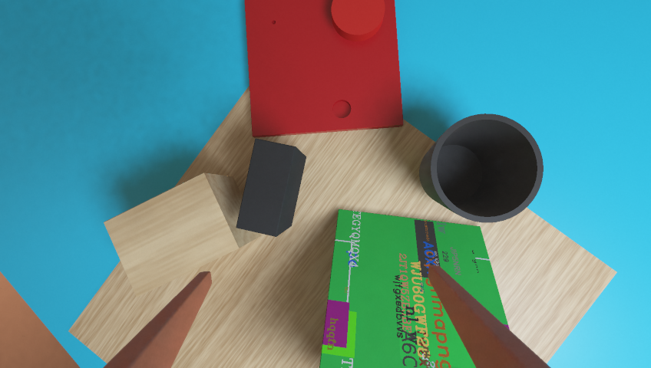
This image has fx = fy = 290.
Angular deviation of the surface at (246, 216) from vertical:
90 deg
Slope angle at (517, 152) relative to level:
83 deg
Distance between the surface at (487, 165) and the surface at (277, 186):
0.199 m
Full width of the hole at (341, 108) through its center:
0.019 m
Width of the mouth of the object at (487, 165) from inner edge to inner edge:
0.074 m
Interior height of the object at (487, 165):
0.066 m
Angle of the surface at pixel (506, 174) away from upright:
8 deg
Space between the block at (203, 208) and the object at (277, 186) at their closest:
0.007 m
